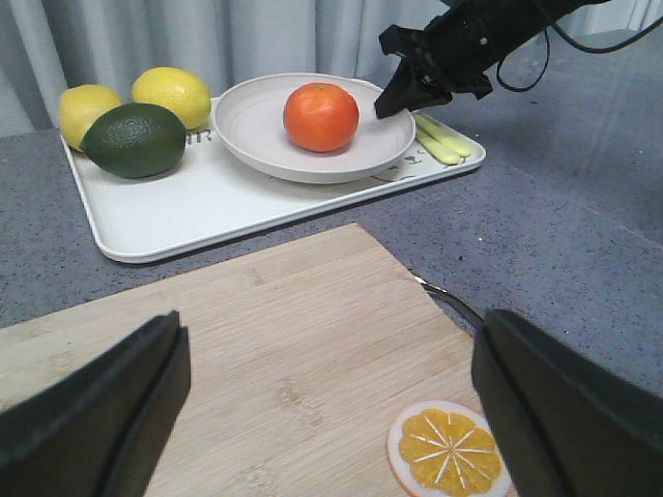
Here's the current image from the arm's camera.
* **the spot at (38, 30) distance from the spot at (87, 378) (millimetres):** 551
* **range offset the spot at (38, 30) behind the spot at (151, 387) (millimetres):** 422
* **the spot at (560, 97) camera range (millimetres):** 692
